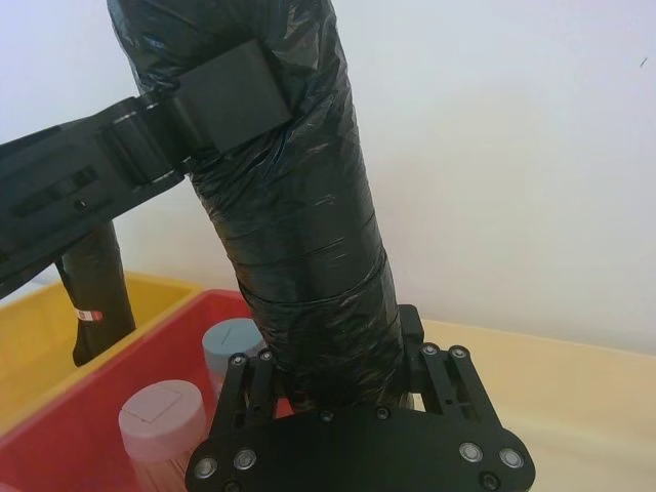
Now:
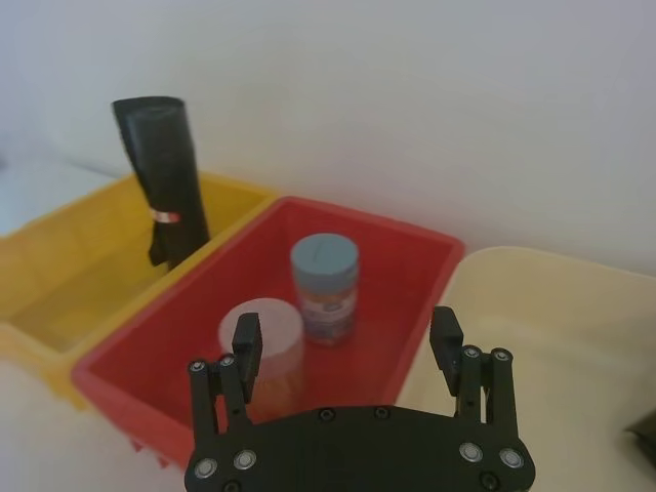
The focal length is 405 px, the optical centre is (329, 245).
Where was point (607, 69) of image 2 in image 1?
[448, 170]
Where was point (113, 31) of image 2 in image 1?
hidden
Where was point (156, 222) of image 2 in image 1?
[80, 321]
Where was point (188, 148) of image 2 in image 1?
[112, 250]
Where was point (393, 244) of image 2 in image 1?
hidden
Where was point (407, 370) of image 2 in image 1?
hidden
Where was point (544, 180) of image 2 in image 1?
[425, 259]
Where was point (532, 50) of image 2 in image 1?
[393, 158]
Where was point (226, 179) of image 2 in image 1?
[154, 278]
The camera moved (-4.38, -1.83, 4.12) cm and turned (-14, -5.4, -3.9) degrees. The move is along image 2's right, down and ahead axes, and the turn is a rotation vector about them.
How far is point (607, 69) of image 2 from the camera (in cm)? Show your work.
In image 1: (448, 170)
Lens distortion: small
Without the rotation = (448, 170) rotated by (14, 5.4, 3.9) degrees = (511, 67)
Parallax in x = 511 − 607 = -96 px
Pixels from centre = 511 − 329 = 182 px
Depth = (focal length × move right − pixels from centre × move ahead) / parallax = (405 × (-4.38) − 182 × 4.12) / (-96) = (-1773.9 − 749.84) / (-96) = -2523.74 / (-96) = 26.3 cm
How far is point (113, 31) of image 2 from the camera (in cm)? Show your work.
In image 1: hidden, so can't triangulate
Estimated depth ≈ 43.5 cm
